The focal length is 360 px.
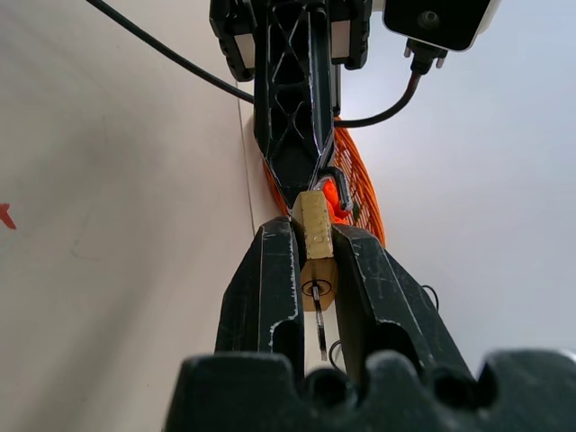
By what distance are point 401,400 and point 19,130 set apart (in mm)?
224

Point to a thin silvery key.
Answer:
[319,317]

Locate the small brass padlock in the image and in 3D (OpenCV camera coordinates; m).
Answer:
(315, 236), at (0.007, 0.005, 0.087)

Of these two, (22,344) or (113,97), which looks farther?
(113,97)

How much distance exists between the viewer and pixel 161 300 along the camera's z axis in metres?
0.229

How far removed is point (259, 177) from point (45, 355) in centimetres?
29.0

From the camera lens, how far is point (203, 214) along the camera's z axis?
0.301 meters

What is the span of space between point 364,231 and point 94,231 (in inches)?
6.85

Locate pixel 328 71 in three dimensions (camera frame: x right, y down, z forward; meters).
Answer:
(0.015, -0.053, 0.132)

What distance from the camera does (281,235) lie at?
0.085m

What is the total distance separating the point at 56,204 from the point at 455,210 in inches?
25.68

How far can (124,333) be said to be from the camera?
197mm

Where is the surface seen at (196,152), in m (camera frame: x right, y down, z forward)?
(-0.084, -0.056, 0.324)

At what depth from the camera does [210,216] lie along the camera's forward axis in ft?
1.011

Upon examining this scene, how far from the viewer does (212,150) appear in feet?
1.146

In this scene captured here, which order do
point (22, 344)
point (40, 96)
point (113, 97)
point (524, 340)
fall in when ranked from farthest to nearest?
point (524, 340) > point (113, 97) > point (40, 96) > point (22, 344)

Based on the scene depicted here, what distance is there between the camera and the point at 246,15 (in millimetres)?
136

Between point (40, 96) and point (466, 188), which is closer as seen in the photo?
point (40, 96)

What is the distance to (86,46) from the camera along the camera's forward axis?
9.99 inches
